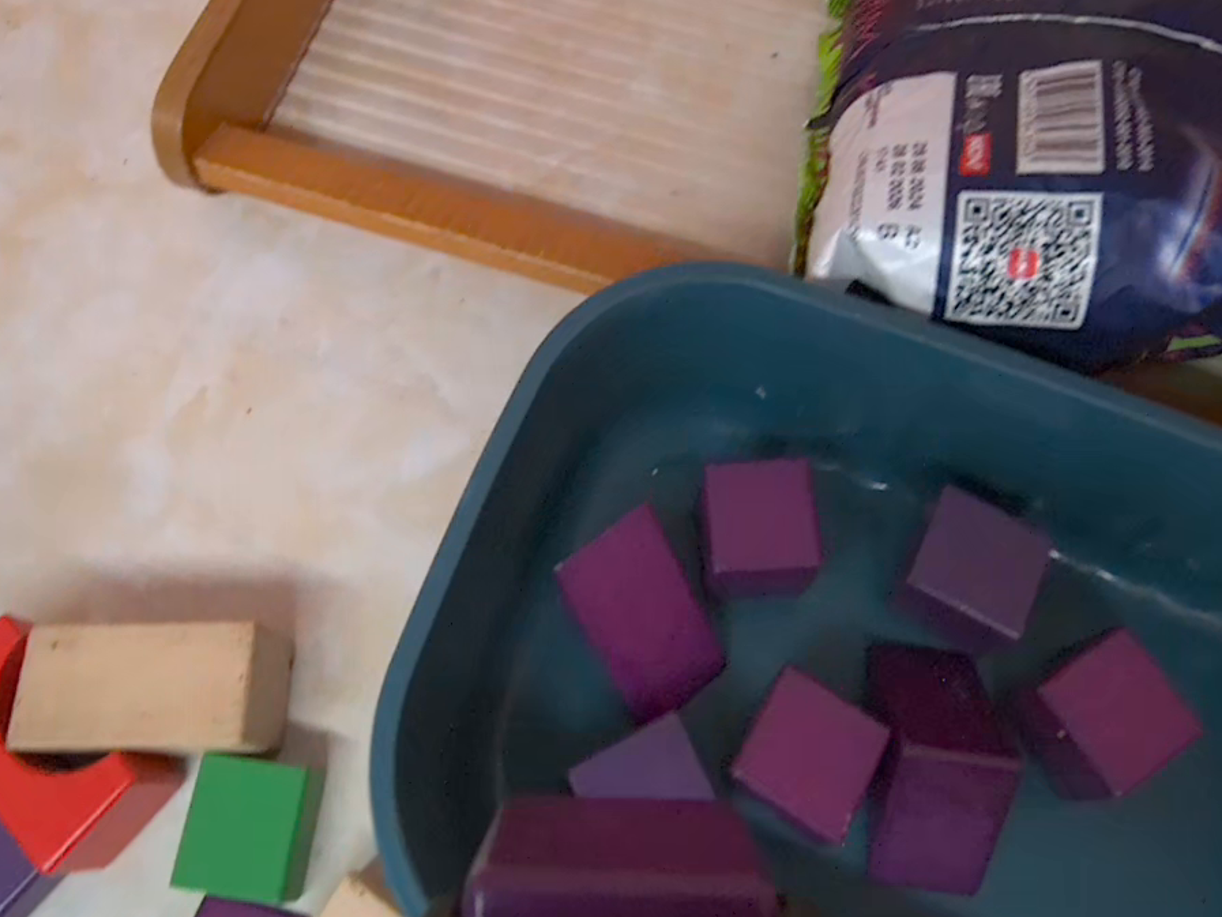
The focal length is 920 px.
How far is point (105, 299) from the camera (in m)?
0.308
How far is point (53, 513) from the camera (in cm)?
28.1
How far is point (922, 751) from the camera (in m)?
0.220
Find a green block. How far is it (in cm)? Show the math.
Position in the image: (241, 855)
Edge pixels: (188, 817), (310, 841)
Apparent size = √((310 - 188)² + (841 - 817)²) = 124 px
True size ≈ 3.2 cm
Depth = focal length × true size / apparent size = 920 × 3.2 / 124 = 23.7 cm
